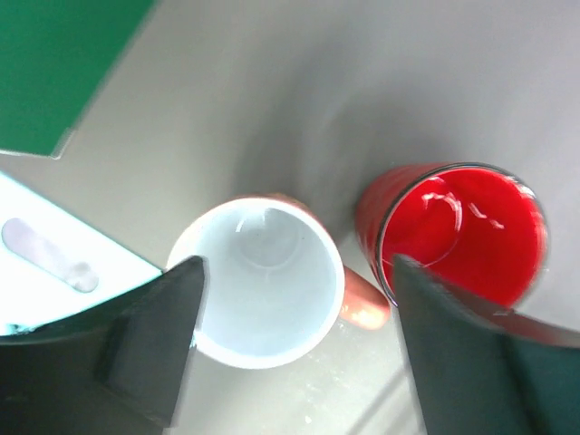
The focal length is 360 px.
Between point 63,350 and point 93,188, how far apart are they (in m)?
0.23

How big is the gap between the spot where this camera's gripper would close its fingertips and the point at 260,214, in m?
0.12

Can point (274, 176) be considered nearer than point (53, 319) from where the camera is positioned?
Yes

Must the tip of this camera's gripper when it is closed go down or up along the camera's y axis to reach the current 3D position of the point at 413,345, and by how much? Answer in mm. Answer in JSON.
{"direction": "down", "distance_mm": 25}

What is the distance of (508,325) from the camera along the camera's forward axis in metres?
0.07

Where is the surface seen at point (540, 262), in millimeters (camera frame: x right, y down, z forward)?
(125, 23, 179)

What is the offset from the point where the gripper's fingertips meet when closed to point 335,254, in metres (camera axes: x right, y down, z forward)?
(0.018, -0.003, 0.012)

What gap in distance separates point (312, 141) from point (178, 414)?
24.8 centimetres

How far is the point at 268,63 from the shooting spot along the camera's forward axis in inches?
9.53

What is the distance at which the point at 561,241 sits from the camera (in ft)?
0.87

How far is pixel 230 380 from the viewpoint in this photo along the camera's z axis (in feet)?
0.94

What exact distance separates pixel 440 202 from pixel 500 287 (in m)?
0.08

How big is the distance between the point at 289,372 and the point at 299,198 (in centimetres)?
14.2

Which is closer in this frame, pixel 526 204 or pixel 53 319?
pixel 526 204

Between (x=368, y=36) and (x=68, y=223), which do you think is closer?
(x=368, y=36)

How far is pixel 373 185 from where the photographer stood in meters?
0.24

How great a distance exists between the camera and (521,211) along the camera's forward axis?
17.7 cm

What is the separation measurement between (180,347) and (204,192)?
0.502 ft

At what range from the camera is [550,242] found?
0.868 ft

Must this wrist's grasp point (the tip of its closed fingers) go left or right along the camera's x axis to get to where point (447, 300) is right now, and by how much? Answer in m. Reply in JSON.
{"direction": "right", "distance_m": 0.040}

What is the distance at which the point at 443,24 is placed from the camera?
0.778 ft

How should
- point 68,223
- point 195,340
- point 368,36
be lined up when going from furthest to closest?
point 68,223 → point 368,36 → point 195,340

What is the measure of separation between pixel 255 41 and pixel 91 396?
23.0cm

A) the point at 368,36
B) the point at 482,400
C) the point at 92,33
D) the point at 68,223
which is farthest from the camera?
the point at 68,223

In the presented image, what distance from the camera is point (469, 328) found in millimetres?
80

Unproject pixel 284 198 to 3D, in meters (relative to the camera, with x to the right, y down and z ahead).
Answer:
(-0.007, -0.014, 0.242)

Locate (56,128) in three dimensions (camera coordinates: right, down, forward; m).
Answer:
(-0.160, -0.060, 0.235)
